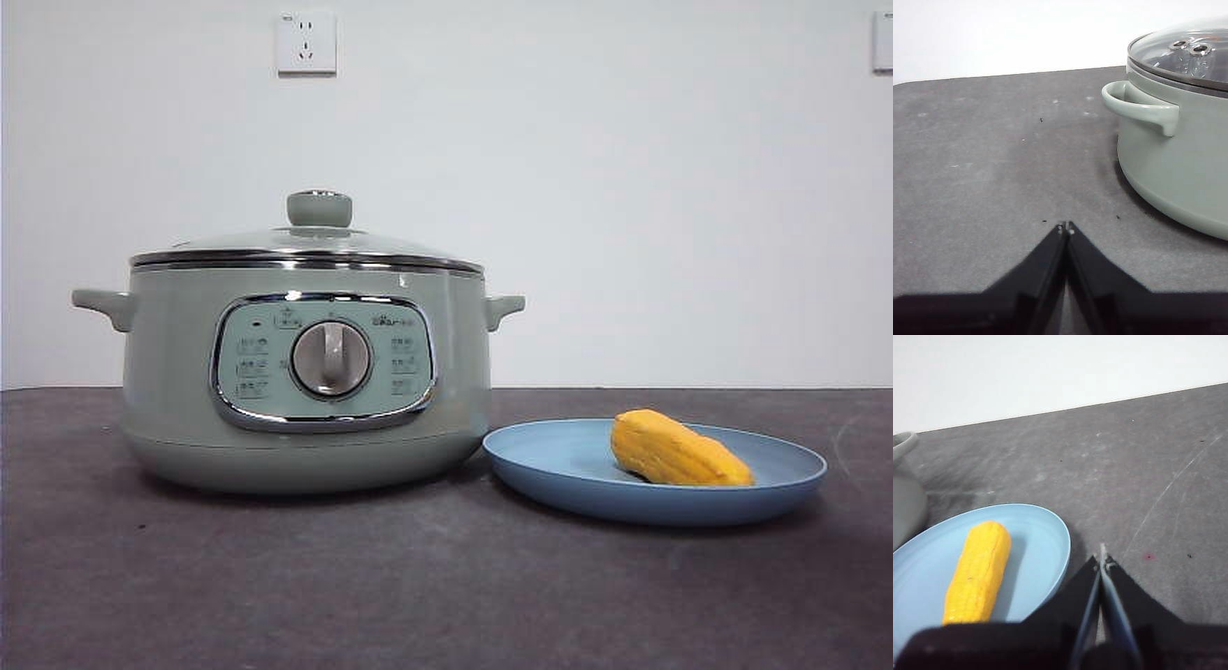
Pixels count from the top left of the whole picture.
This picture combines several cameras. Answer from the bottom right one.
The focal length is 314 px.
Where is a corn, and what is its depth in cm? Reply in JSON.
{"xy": [979, 572], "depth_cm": 26.7}
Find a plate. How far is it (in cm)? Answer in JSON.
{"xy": [1044, 545], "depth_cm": 33.3}
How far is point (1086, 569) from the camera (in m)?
0.112
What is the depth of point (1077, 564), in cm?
30.7
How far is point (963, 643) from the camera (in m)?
0.052
